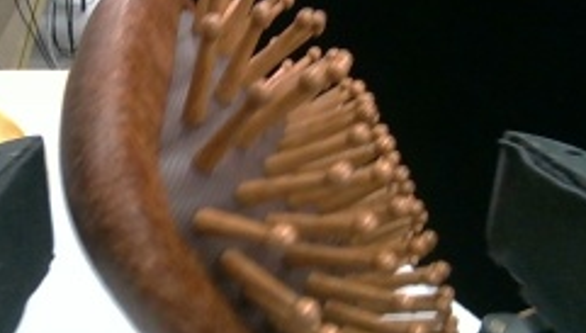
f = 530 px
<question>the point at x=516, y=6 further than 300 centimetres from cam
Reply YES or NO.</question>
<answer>NO</answer>
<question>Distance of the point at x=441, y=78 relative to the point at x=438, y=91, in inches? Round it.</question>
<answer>Best guess: 1 inch.</answer>
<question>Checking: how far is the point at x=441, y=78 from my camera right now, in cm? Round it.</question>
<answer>Estimated at 124 centimetres.</answer>
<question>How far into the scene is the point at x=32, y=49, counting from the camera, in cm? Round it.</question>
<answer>I'd say 157 centimetres.</answer>
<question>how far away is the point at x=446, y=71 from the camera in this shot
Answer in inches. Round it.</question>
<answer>49 inches.</answer>
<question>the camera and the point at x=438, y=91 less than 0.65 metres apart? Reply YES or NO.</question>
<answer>NO</answer>
